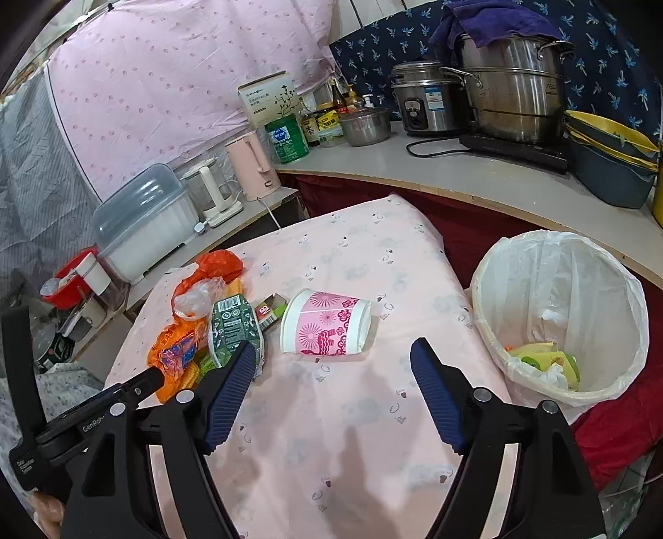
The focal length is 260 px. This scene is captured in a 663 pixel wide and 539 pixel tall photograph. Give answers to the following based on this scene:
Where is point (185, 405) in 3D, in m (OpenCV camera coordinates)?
(-0.049, 0.042, 0.068)

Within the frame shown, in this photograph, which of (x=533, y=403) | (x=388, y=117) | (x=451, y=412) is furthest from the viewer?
(x=388, y=117)

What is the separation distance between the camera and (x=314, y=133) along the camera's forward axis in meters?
1.008

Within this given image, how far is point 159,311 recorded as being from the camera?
1.594ft

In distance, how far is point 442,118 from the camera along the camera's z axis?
61.6 cm

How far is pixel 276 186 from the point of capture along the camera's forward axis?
89.4 centimetres

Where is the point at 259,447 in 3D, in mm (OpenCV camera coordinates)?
(-74, 169, 210)

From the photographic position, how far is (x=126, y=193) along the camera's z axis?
63.9cm

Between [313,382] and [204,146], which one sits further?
[204,146]

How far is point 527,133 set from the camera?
374mm

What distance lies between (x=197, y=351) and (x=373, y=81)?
4.263 feet

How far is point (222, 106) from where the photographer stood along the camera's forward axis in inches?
32.39

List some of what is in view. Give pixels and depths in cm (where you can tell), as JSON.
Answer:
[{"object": "pink paper cup", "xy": [325, 328], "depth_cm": 25.8}, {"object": "lined bin", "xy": [560, 314]}]

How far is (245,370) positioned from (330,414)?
0.150m

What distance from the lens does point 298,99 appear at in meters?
0.824

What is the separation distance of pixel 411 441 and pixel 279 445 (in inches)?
4.87

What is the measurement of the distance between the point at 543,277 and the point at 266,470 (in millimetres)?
440

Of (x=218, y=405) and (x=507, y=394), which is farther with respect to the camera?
(x=507, y=394)
